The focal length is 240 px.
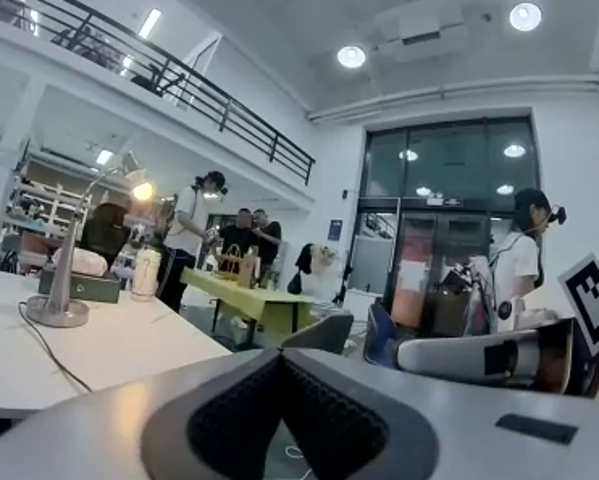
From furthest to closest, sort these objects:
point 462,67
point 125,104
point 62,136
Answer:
point 462,67
point 62,136
point 125,104

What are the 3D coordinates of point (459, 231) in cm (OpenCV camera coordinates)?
(289.4, -13.1, 405.6)

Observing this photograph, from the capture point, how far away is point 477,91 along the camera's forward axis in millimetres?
3646

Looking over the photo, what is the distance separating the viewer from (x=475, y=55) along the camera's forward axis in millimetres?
3391

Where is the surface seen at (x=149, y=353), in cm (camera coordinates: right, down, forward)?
(-30.4, 23.7, 42.4)

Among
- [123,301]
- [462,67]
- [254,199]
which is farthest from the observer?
[254,199]

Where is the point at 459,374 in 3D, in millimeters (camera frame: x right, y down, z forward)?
(113, 94, 146)

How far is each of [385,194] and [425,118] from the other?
1.831 m

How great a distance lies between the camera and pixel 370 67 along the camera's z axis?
427.2cm

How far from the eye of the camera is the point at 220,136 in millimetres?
3535

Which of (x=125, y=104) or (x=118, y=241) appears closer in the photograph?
(x=118, y=241)

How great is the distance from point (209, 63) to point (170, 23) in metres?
1.906

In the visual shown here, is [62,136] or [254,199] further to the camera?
[254,199]

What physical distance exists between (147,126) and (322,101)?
4426 millimetres

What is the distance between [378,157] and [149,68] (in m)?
4.751

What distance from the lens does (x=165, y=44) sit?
14.061 feet

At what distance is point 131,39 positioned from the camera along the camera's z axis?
8.345ft

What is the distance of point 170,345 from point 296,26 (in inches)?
226.65

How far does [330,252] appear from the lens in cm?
495.0

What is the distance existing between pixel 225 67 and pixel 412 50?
136.76 inches

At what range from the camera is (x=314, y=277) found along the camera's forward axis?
509.0 centimetres

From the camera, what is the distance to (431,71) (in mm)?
4063

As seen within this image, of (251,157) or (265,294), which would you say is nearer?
(265,294)
